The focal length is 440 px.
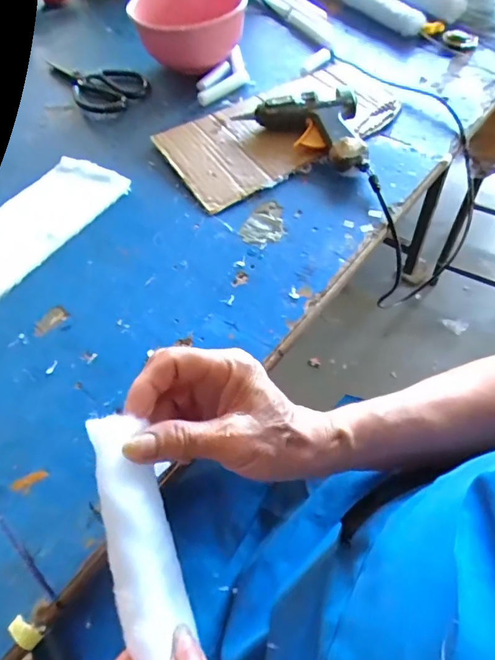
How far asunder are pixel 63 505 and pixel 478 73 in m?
0.649

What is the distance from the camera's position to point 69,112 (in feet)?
1.829

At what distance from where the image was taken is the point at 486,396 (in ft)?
0.959

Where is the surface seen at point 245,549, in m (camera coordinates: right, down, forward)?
(-0.001, 0.194, 0.400)

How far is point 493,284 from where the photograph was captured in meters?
1.109

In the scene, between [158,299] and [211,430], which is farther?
[158,299]

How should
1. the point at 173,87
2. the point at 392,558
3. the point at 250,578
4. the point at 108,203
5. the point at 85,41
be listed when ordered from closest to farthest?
the point at 392,558 → the point at 250,578 → the point at 108,203 → the point at 173,87 → the point at 85,41

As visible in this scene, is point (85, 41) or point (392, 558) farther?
point (85, 41)

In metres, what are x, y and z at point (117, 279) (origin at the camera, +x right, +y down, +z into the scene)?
(-0.120, -0.047, 0.408)

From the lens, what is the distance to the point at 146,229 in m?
0.441

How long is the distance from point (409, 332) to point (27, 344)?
972mm

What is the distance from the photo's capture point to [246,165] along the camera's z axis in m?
0.468

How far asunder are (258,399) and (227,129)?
14.71 inches

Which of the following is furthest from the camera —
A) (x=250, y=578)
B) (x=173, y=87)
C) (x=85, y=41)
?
(x=85, y=41)

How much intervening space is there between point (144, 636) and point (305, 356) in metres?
0.925

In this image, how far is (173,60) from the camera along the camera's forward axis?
564 mm

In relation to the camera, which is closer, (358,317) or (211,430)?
(211,430)

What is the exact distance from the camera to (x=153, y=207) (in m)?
0.457

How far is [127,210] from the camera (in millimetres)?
458

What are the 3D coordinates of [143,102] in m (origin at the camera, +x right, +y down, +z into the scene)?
(-0.136, -0.298, 0.569)

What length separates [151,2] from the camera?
1.794 ft

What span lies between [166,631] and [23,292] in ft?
1.000

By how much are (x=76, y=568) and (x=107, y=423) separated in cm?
10.9
